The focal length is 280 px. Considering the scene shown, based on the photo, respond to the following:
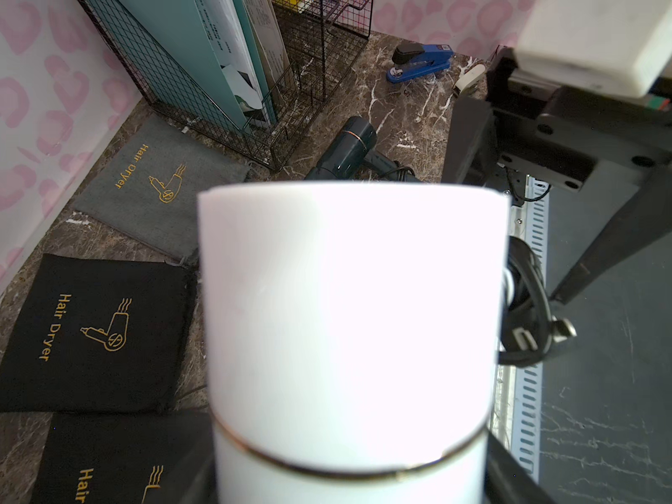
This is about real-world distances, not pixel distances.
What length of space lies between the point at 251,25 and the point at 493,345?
49.4 centimetres

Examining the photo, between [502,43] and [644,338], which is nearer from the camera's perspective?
[644,338]

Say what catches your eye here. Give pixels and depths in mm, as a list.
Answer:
- dark teal hair dryer (347,148): 478 mm

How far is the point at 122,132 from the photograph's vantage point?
570mm

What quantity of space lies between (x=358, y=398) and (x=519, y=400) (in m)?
0.473

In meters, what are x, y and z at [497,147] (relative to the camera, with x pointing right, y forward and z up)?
(0.103, 0.176, 0.063)

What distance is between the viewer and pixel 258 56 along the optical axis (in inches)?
17.68

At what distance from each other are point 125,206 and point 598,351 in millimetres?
807

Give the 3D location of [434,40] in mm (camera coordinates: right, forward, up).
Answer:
(244, 686, 490)

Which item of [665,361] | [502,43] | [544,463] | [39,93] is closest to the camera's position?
[544,463]

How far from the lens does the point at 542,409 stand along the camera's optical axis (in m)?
0.399

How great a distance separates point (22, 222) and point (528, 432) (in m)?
0.719

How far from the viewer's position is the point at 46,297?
442 mm

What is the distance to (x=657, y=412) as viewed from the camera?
396 mm

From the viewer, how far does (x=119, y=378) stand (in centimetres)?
41.1

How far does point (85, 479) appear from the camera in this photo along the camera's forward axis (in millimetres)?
375

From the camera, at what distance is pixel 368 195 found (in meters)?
0.050

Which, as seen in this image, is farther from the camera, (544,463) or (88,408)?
(88,408)
